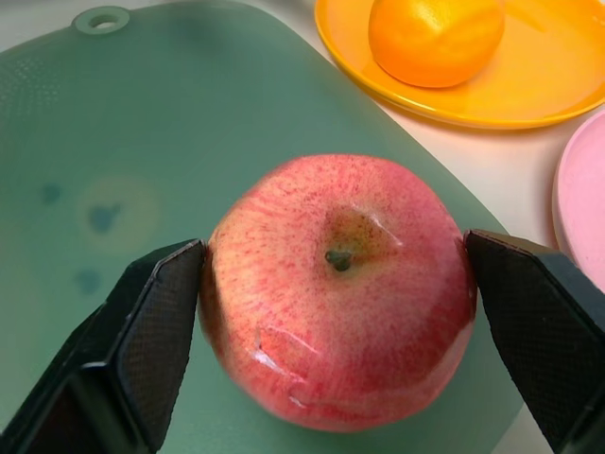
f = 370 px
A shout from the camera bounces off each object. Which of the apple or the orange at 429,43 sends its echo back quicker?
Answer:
the apple
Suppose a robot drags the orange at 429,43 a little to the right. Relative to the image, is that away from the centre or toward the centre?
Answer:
away from the centre
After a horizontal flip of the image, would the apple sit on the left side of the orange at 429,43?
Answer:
no
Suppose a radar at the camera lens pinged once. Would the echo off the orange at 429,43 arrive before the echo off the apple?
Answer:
no
